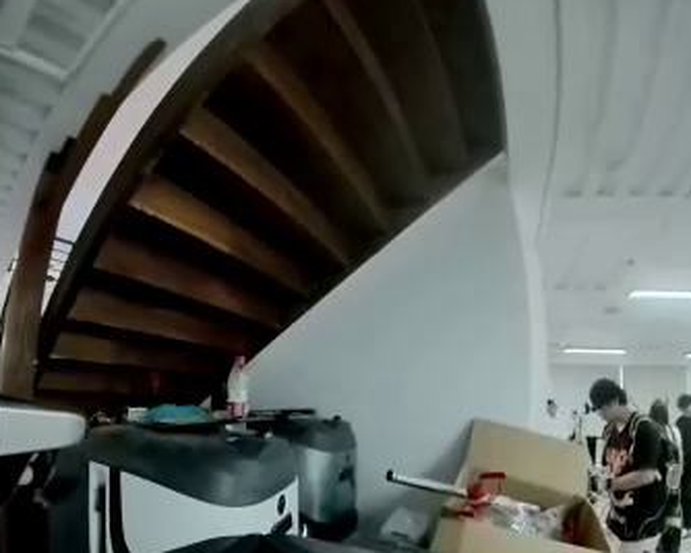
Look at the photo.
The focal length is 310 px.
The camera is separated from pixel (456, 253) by 178.4 cm.
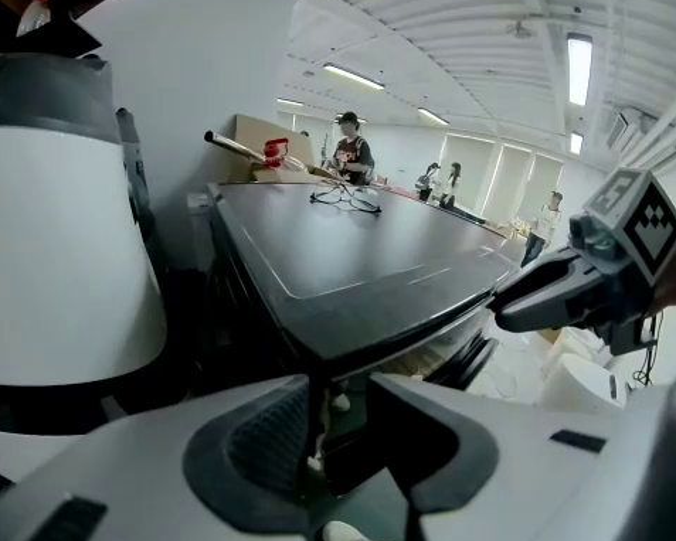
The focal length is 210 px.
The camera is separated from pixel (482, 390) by 123.1 cm.
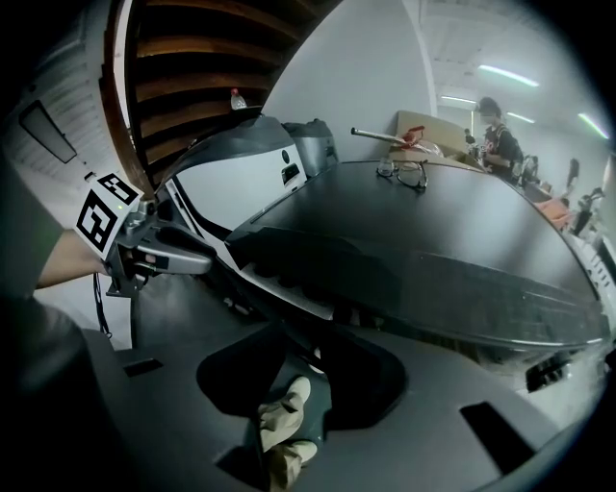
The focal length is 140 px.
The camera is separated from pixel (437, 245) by 11.4 cm.
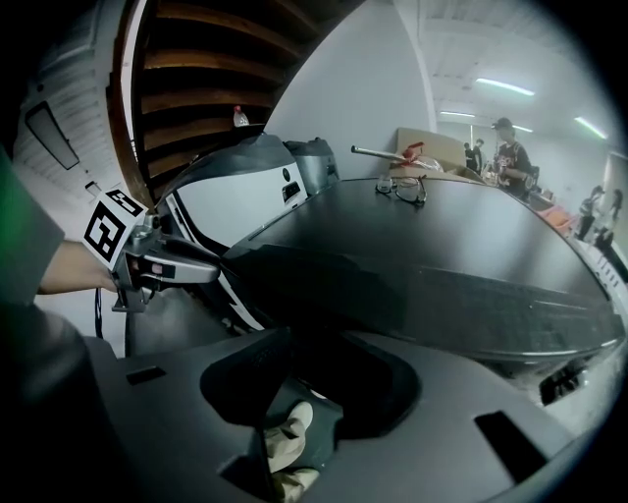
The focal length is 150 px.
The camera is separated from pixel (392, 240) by 14.3 cm.
